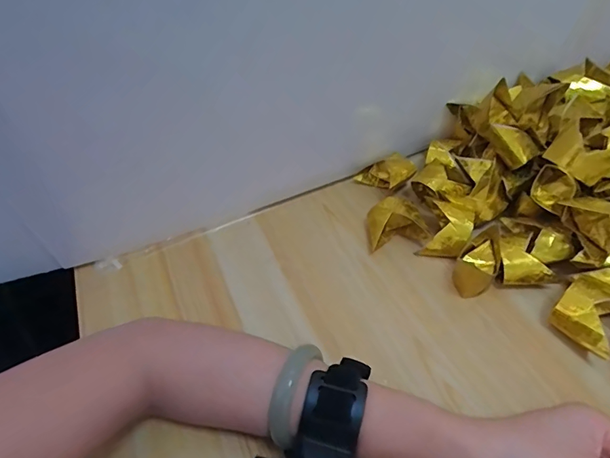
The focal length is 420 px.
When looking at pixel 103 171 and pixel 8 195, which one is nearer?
pixel 8 195

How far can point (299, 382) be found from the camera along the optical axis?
0.26 metres

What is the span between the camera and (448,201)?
40.8cm

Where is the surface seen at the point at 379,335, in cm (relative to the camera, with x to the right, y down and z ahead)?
(6.2, 8.8, 35.1)

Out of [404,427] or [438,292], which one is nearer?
[404,427]

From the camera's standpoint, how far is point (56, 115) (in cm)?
28.9

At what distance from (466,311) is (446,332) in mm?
28

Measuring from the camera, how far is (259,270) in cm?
38.5

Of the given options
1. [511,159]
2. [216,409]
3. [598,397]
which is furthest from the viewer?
[511,159]

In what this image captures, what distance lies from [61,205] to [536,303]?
0.45m

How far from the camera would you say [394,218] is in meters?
0.41

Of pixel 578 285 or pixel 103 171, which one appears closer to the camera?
pixel 578 285

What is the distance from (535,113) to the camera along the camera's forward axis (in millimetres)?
434

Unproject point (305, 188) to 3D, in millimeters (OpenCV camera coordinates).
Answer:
(1, -44, 460)

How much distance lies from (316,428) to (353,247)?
0.20 m

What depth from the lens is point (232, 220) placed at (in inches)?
17.14

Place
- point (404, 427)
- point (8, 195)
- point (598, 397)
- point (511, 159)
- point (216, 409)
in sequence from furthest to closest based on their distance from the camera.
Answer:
point (511, 159) → point (8, 195) → point (598, 397) → point (216, 409) → point (404, 427)

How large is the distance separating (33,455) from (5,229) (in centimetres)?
26.7

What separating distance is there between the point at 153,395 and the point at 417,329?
0.698 ft

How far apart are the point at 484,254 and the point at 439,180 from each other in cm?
9.0

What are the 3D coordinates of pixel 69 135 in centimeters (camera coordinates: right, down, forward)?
(-18.6, -7.4, 33.1)

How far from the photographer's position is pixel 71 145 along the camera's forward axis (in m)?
0.35

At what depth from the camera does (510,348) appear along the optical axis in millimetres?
341
